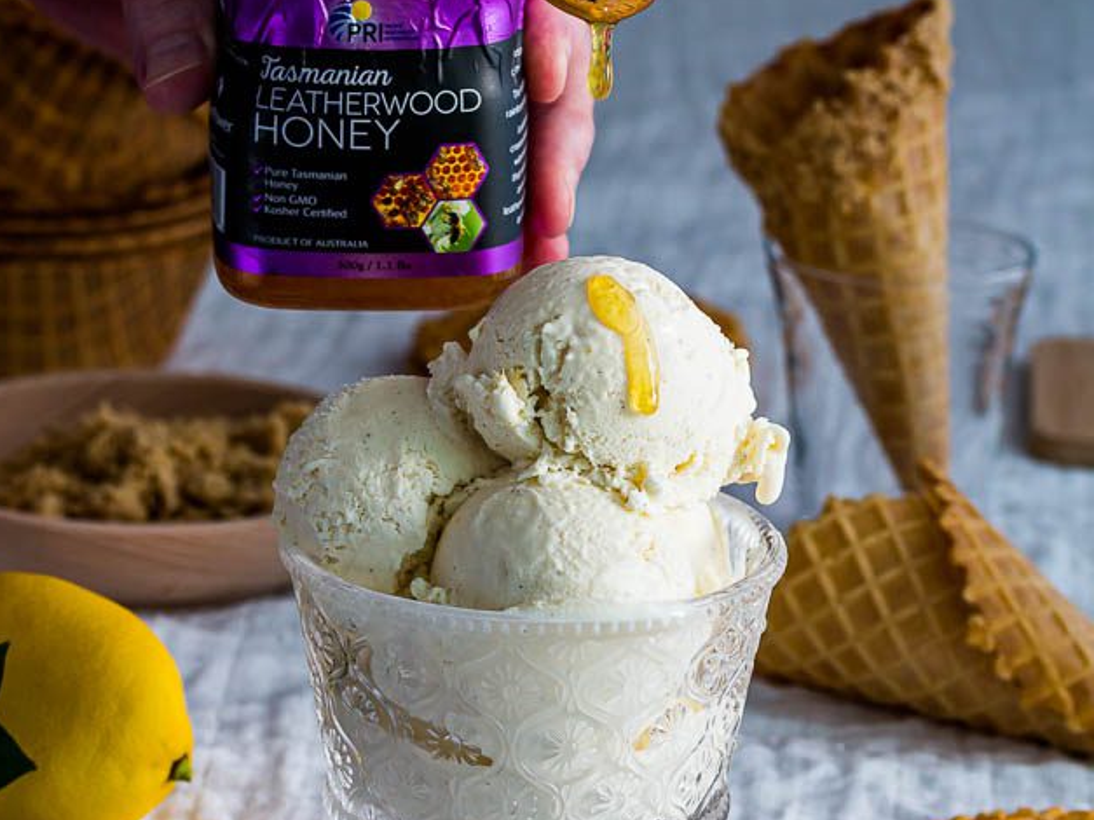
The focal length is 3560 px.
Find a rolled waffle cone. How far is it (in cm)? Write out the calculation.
Position in the image: (866, 205)
Edges: (838, 32), (911, 482)
Apparent size = √((911 − 838)² + (482 − 32)²) = 456 px
Actual size ≈ 13.2 cm
Depth = focal length × actual size / apparent size = 3560 × 13.2 / 456 = 103.1 cm
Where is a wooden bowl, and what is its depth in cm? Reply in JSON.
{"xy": [79, 541], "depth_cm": 95.9}
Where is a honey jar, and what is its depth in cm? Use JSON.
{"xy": [365, 61], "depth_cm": 79.0}
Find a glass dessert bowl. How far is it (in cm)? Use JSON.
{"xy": [529, 792], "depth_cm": 74.3}
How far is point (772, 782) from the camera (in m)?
0.888
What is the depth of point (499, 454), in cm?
76.3
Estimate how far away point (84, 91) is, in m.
1.129
